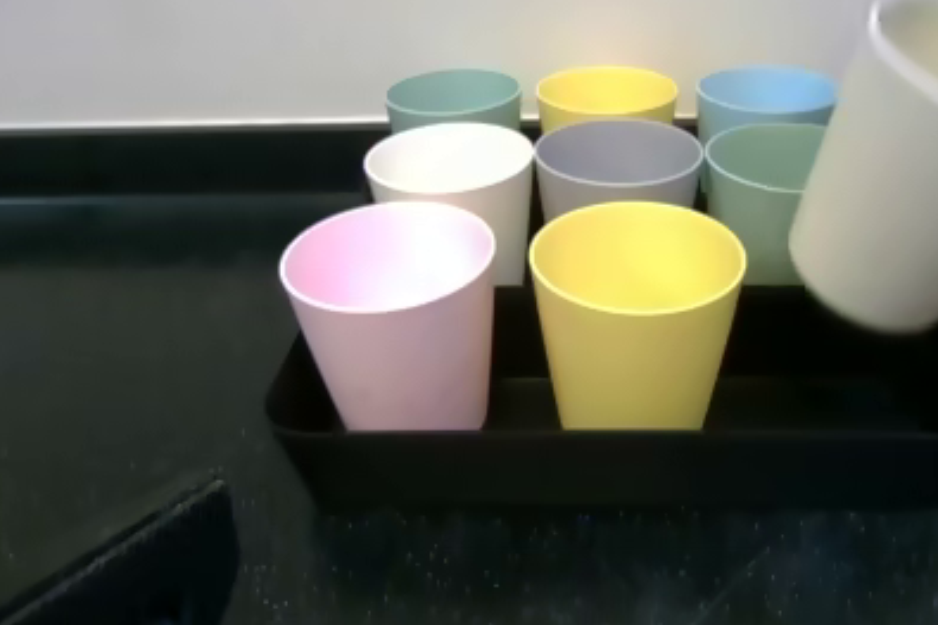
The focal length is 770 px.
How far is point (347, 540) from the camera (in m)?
0.274
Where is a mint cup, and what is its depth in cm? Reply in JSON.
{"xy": [758, 155], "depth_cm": 35.9}
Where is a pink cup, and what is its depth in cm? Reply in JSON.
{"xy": [383, 264], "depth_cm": 29.0}
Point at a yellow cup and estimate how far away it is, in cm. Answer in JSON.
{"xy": [637, 262], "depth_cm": 29.5}
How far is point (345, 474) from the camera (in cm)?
27.2
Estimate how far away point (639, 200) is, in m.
0.319
